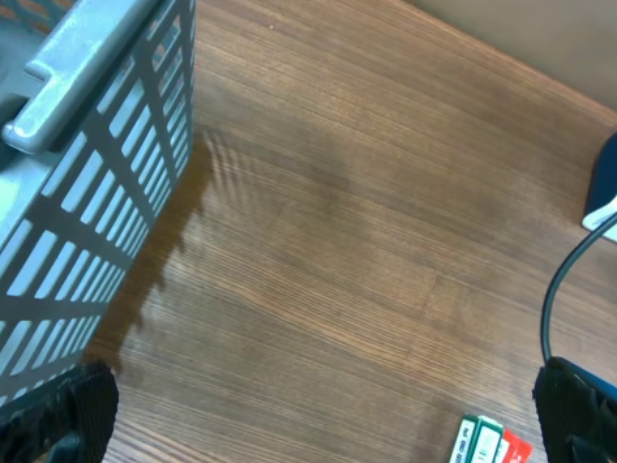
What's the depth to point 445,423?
379 millimetres
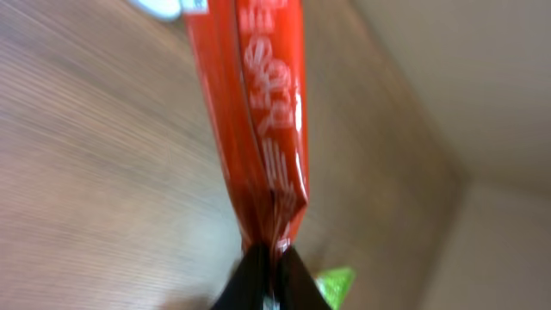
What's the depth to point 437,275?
636 millimetres
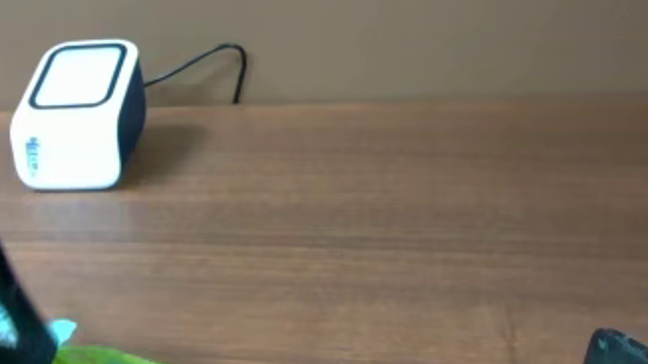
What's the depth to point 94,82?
517 millimetres
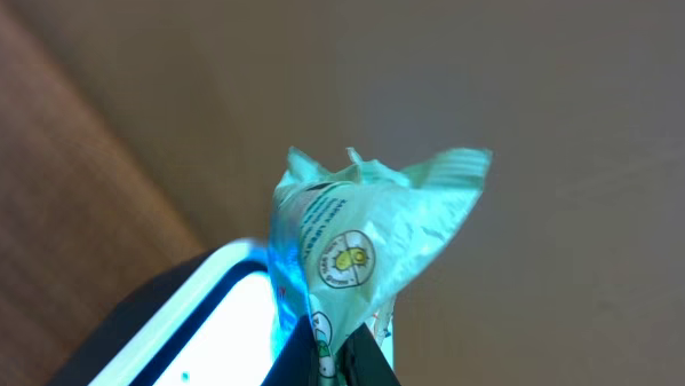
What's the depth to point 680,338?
207 millimetres
